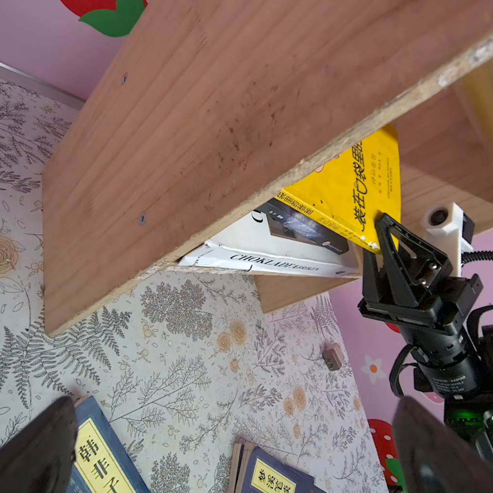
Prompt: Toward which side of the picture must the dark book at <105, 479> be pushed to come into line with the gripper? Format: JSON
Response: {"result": "right"}

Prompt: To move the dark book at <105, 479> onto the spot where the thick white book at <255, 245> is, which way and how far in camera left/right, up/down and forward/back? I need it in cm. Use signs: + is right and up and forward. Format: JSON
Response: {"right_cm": 14.8, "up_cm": 22.3, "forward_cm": -6.8}

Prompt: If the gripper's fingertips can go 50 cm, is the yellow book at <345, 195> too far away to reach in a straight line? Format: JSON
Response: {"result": false}

